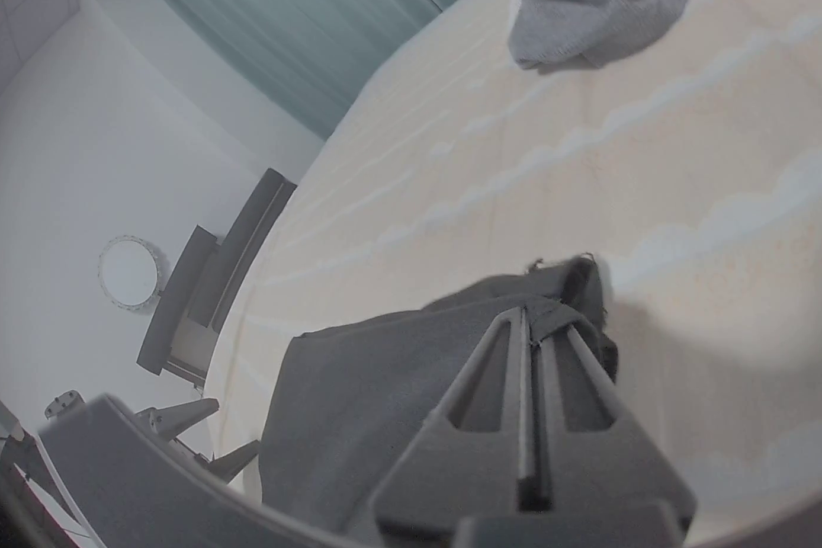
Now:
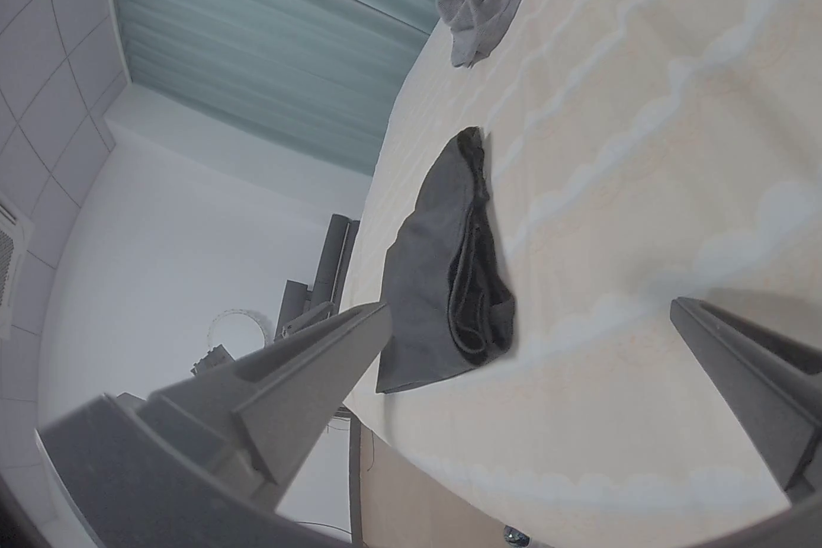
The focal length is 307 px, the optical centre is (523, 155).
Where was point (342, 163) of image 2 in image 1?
[297, 115]
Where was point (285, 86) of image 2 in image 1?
[265, 10]
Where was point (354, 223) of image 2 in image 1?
[289, 185]
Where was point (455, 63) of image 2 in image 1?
[523, 56]
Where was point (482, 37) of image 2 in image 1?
[617, 28]
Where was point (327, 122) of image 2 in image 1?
[296, 66]
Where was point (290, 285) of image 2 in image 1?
[199, 231]
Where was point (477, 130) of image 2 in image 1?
[597, 274]
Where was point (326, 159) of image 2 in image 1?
[282, 105]
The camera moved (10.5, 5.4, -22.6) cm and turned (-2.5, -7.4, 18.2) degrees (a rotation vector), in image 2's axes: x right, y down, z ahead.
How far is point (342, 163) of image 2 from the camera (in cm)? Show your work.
Same point in image 1: (297, 115)
Lens distortion: too large to triangulate
Depth by eye ≈ 252.2 cm
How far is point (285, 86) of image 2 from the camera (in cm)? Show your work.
Same point in image 1: (265, 10)
Lens distortion: too large to triangulate
Depth by eye ≈ 182.7 cm
